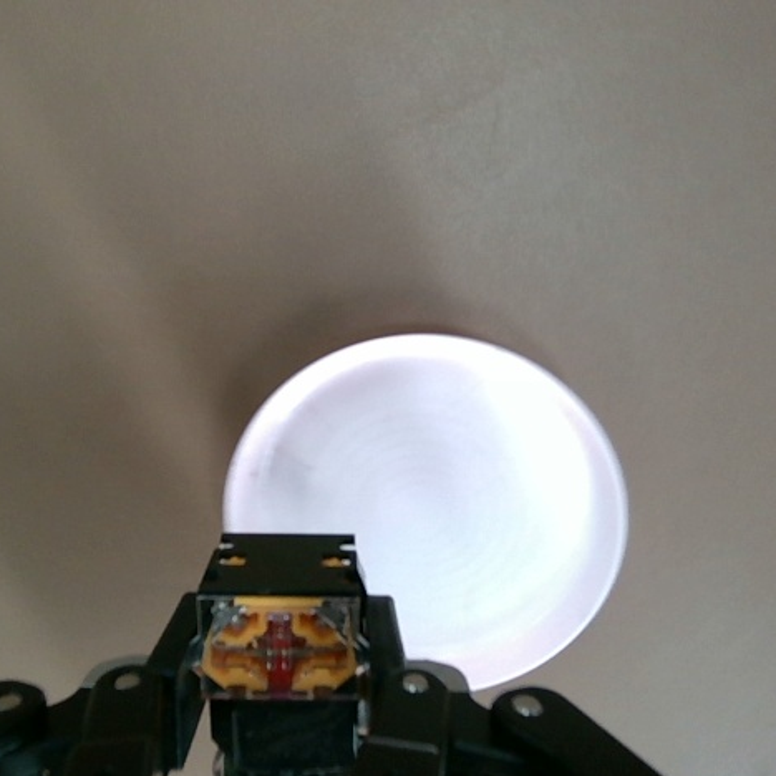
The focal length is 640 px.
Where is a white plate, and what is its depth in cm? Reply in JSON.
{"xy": [441, 448], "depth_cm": 30.2}
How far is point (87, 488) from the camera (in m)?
0.333
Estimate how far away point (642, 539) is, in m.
0.308
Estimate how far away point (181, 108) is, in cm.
27.8
